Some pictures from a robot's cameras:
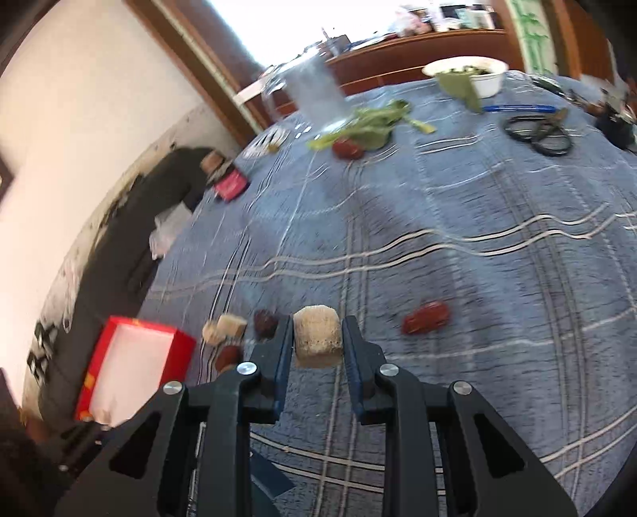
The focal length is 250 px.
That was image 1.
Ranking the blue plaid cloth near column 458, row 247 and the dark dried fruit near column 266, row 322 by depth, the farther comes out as the dark dried fruit.
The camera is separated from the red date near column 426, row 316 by 13.2 centimetres.
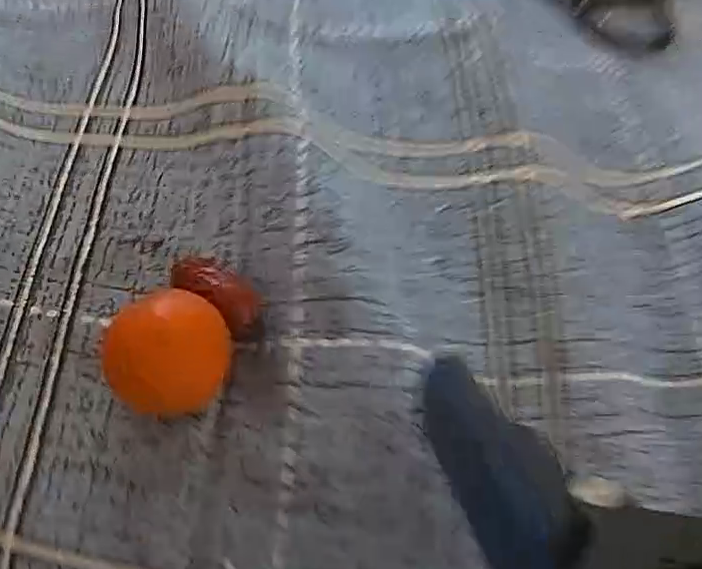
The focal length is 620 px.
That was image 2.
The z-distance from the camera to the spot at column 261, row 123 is 19.7 centimetres.
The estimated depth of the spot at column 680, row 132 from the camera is 24.9 centimetres.
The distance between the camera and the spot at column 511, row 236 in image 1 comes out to 13.5 centimetres.
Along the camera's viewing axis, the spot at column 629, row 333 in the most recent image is 18.9 centimetres out.
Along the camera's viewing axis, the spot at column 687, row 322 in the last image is 19.8 centimetres out.
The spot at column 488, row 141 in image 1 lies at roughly 19.3 centimetres from the camera.
